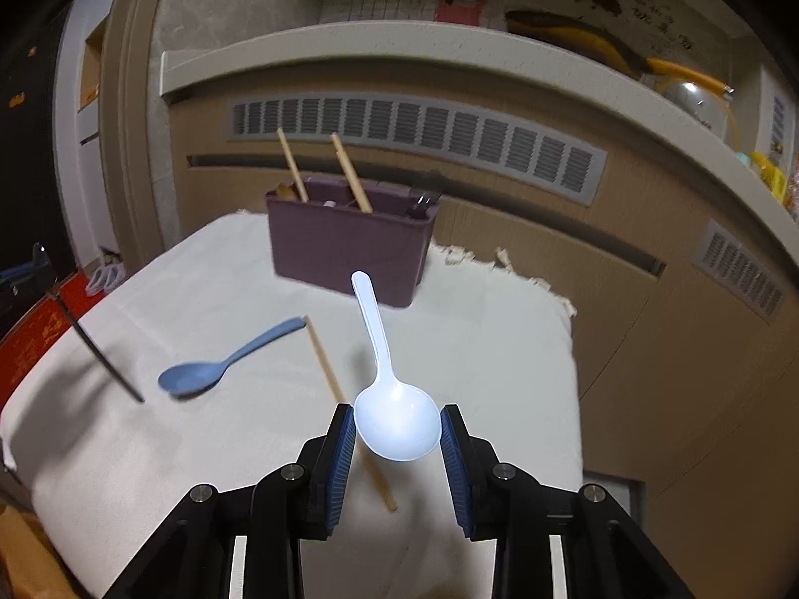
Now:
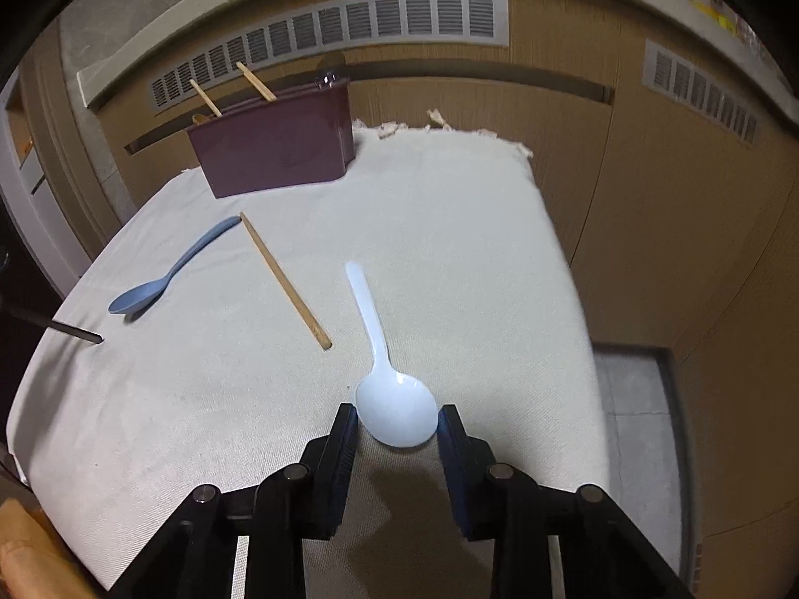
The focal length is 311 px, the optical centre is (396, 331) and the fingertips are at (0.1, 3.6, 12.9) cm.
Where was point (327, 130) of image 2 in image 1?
[410, 262]
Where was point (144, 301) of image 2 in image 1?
[197, 387]
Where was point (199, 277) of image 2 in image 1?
[257, 382]
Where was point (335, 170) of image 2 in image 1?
[404, 298]
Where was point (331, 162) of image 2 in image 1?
[403, 291]
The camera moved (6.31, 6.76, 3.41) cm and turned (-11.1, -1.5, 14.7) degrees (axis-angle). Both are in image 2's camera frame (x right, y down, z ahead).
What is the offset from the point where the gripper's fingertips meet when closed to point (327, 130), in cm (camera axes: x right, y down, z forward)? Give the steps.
Same point in image 1: (410, 262)
Lens distortion: too large to triangulate
Depth ≈ 24.9 cm
Right of the camera ≈ -6.7 cm
Down from the camera ≈ -19.4 cm
Offset = (right, down, depth) - fingertips = (-6.7, -19.4, 24.9) - (0.1, 3.6, 12.9) = (-6.8, -23.0, 12.0) cm
Is that point where the fingertips would close? no
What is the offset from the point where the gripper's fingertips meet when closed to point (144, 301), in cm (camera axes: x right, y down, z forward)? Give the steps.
Same point in image 1: (197, 387)
Lens distortion: too large to triangulate
Depth ≈ 19.5 cm
Right of the camera ≈ -21.0 cm
Down from the camera ≈ -2.4 cm
Offset = (right, down, depth) - fingertips = (-21.0, -2.4, 19.5) - (0.1, 3.6, 12.9) = (-21.1, -6.0, 6.6) cm
Is that point where the fingertips would close? no
